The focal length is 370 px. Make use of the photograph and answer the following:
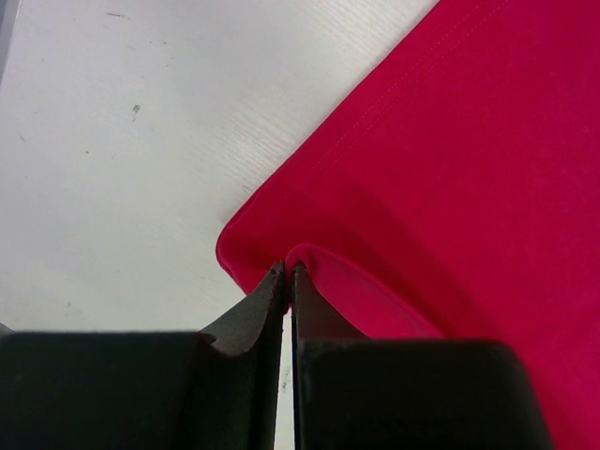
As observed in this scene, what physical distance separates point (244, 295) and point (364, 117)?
5.42 inches

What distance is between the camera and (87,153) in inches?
8.92

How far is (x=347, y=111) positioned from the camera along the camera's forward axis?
190 mm

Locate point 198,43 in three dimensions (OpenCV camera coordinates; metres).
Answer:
(-0.057, -0.097, 0.192)

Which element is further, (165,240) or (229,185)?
(165,240)

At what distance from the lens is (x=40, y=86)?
21.6 centimetres

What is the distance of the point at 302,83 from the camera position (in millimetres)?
190

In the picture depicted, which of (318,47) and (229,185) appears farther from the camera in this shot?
(229,185)

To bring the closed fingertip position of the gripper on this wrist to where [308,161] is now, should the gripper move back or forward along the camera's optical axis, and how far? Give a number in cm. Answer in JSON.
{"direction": "forward", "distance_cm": 5.5}

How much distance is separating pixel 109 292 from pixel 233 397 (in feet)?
0.834

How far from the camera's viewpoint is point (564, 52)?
165 mm

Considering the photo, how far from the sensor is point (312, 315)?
9.2 centimetres

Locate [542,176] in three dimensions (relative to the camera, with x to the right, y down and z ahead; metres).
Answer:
(0.122, -0.026, 0.187)

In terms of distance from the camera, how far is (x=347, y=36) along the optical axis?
178 millimetres

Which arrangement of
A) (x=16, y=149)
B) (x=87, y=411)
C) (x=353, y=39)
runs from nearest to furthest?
(x=87, y=411), (x=353, y=39), (x=16, y=149)

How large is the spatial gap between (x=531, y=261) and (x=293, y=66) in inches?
6.62

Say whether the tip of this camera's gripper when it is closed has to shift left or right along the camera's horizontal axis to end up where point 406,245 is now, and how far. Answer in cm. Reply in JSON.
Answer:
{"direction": "right", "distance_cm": 6.6}

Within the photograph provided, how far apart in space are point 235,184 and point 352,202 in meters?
0.069

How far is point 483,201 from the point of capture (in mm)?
196

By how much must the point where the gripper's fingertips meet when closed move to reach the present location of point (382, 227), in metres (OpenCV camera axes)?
(0.052, -0.025, 0.061)

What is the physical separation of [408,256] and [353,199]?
0.154ft

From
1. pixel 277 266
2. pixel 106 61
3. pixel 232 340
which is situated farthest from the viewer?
pixel 106 61

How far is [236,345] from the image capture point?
0.236 feet

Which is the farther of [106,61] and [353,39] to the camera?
[106,61]

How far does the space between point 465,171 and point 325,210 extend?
0.255 ft

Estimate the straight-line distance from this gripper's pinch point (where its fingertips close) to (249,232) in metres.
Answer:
0.081

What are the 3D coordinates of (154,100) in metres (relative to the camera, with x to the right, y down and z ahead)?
(-0.087, -0.073, 0.207)
